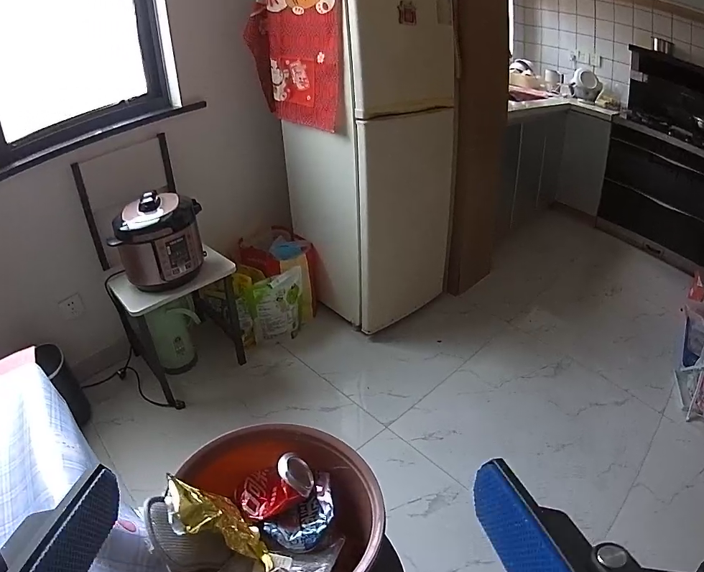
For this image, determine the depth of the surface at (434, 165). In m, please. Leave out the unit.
1.60

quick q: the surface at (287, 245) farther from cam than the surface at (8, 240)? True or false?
True.

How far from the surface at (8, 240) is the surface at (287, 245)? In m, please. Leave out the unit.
1.08

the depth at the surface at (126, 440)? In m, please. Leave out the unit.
1.31

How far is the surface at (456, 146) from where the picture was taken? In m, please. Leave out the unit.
1.66

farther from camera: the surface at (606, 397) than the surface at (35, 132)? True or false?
True.

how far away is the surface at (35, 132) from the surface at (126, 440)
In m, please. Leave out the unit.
1.17

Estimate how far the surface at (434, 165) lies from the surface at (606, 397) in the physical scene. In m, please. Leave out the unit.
1.09

